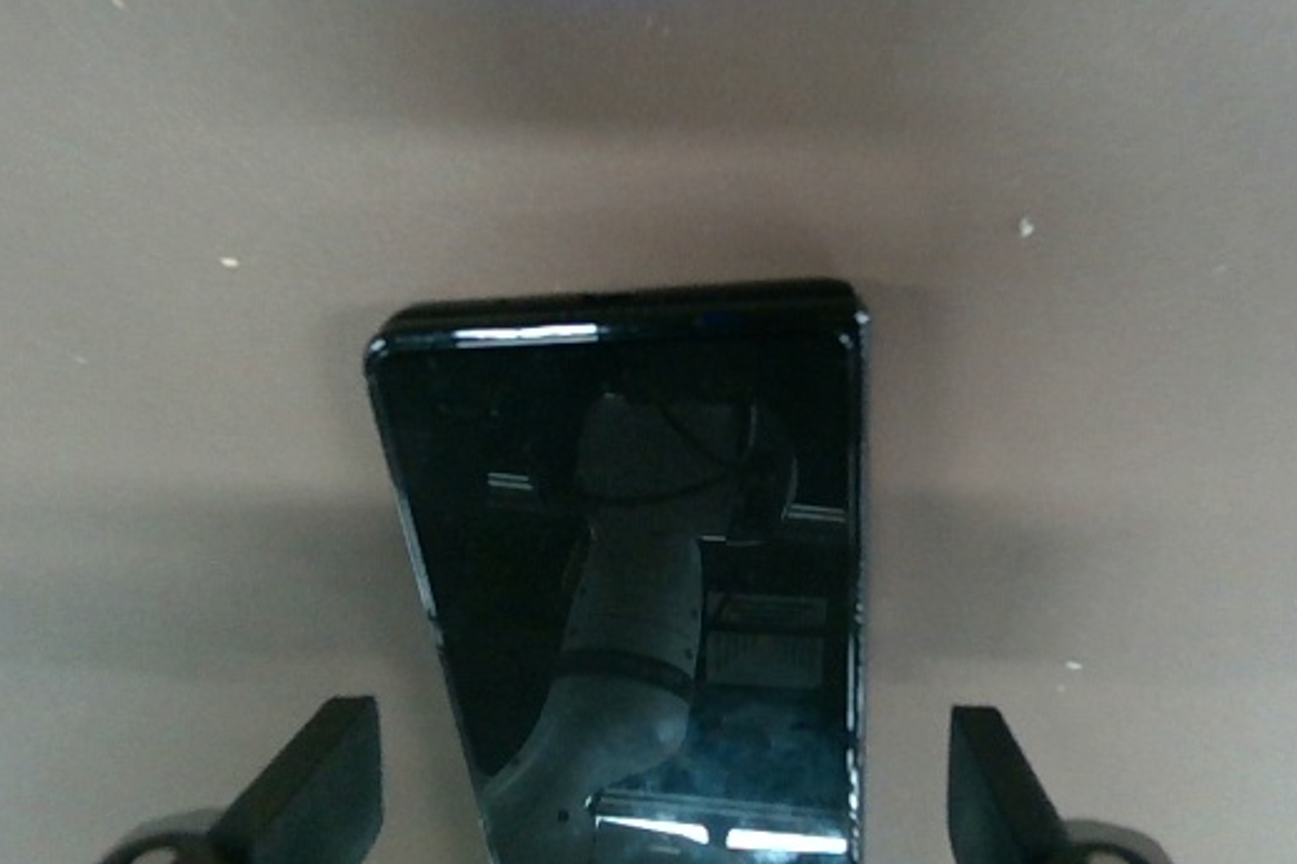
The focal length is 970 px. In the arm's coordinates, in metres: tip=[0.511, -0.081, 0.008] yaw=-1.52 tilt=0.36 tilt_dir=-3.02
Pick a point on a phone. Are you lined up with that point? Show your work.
Phone: pixel (627, 472)
Where the gripper would land: (673, 718)
Offset right in the image ≈ -0.004 m
Offset up in the image ≈ 0.050 m
Image right, in the arm's axes = (cos(yaw), sin(yaw)) = (cos(-1.52), sin(-1.52)) = (0.051, -0.999)
Image up, in the arm's axes = (-sin(yaw), cos(yaw)) = (0.999, 0.051)
Move = offset right × image right + offset up × image up = -0.004 × (0.051, -0.999) + 0.050 × (0.999, 0.051) = (0.050, 0.007) m
New position = tip + move = (0.511, -0.081) + (0.050, 0.007) = (0.561, -0.074) m
Length of the move = √(0.050² + 0.007²) = 0.050 m
Lined up (within 0.02 m)? 0.050 ≥ 0.02, so no
